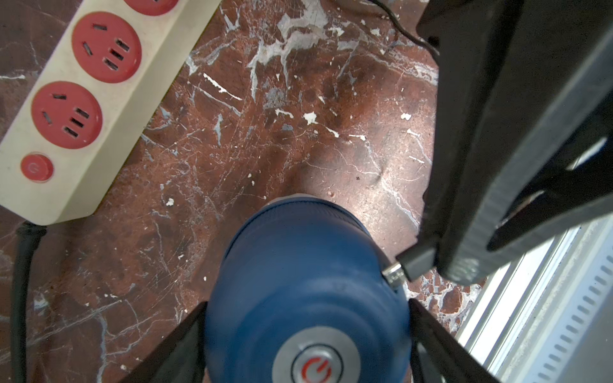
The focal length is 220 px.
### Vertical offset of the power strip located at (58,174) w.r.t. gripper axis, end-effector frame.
up 0.037 metres

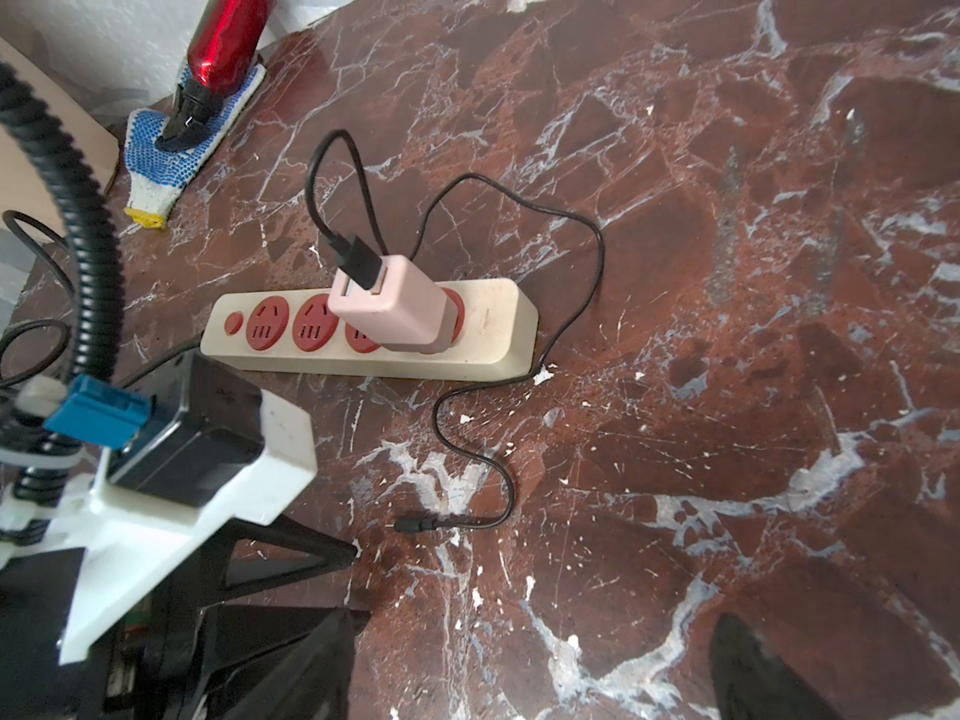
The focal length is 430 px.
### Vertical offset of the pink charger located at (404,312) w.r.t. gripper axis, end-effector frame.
up 0.031 metres

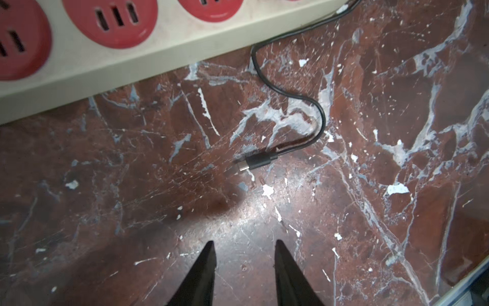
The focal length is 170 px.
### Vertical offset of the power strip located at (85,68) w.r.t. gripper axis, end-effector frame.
up 0.085 metres

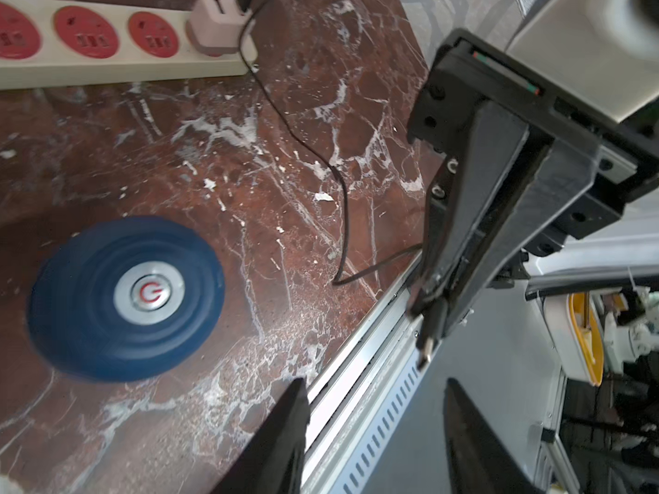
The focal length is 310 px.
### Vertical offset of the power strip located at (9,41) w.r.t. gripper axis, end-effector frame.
up 0.092 metres

